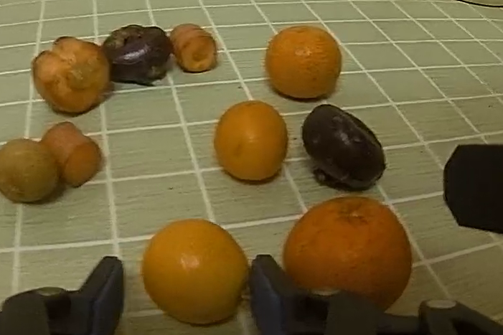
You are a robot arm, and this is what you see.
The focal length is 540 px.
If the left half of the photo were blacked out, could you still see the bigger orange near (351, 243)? yes
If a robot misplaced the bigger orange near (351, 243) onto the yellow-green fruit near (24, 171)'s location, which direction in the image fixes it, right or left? right
